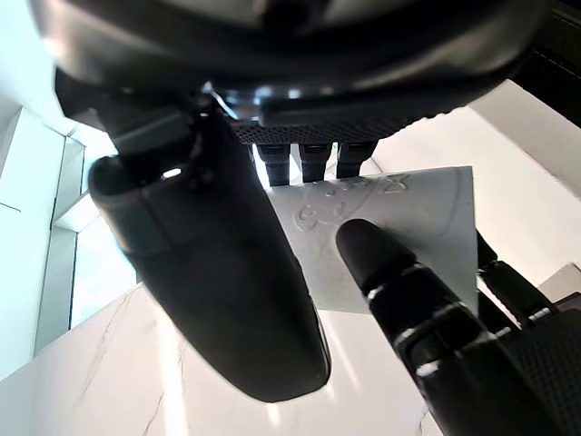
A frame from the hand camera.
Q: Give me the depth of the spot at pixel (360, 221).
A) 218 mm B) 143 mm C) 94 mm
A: C
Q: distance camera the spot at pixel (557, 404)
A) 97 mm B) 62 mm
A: A
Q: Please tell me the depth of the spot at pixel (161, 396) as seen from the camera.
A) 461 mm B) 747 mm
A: B
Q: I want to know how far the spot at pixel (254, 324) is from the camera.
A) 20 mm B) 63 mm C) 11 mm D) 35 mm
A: B
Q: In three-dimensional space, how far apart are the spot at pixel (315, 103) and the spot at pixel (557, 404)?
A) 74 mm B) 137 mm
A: B
